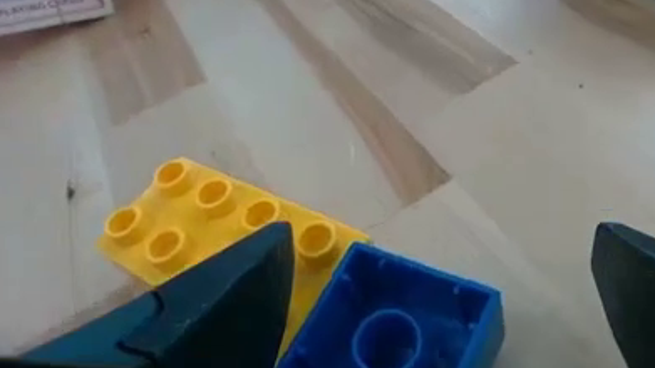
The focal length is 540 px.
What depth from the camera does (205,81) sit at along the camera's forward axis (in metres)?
0.19

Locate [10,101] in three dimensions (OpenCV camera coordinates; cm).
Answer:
(-11.7, -3.1, 21.8)

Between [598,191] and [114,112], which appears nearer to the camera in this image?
[598,191]

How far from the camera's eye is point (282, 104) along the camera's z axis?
17.1cm

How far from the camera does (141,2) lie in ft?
0.78

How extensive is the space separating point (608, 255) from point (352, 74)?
99 millimetres

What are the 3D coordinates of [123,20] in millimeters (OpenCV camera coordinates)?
(-83, -68, 233)

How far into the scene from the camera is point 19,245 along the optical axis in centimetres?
16.7

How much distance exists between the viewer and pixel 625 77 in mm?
136

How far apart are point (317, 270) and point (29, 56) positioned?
0.18m

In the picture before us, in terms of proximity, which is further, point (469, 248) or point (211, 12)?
point (211, 12)

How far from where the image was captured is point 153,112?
18.7 centimetres

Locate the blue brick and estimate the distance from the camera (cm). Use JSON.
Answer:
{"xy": [386, 350], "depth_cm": 10.3}

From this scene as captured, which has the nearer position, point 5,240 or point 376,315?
point 376,315

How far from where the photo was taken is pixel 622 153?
0.12m

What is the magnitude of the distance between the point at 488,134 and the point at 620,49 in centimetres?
4.8

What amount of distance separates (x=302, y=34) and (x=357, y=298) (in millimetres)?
114

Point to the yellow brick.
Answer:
(213, 218)

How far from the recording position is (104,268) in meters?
0.15
